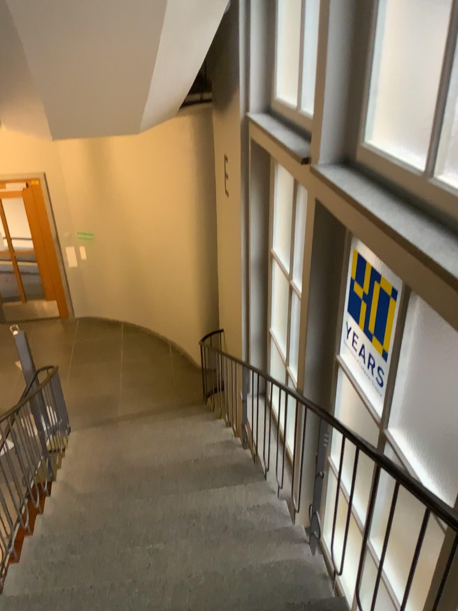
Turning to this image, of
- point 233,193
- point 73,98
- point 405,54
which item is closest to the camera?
point 405,54

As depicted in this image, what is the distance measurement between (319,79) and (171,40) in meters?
1.16

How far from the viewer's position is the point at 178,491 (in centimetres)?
349

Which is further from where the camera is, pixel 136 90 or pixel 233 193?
pixel 233 193

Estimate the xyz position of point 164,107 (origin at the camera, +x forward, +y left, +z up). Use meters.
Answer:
(4.33, 0.54, 1.64)

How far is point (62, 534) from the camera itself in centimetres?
296

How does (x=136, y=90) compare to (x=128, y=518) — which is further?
(x=136, y=90)

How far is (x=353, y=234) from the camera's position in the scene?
2.31 m

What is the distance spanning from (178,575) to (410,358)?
1521mm

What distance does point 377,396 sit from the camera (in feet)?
8.29

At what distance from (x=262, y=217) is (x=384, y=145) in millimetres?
2232

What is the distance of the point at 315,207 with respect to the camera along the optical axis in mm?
2803

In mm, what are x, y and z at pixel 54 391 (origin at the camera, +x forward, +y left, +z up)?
(4910, 1685, -901)

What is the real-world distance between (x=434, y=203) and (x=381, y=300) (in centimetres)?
63

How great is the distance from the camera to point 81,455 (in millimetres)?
4434

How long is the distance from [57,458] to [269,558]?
2380 millimetres

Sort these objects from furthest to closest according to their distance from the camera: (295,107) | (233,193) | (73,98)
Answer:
1. (233,193)
2. (73,98)
3. (295,107)

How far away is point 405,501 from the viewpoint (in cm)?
190

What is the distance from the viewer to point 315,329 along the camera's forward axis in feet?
10.1

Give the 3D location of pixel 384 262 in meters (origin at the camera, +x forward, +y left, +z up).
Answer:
(2.01, -0.62, 0.14)

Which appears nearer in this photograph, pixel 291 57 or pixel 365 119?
pixel 365 119

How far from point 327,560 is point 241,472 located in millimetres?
1372

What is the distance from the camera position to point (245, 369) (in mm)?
4457
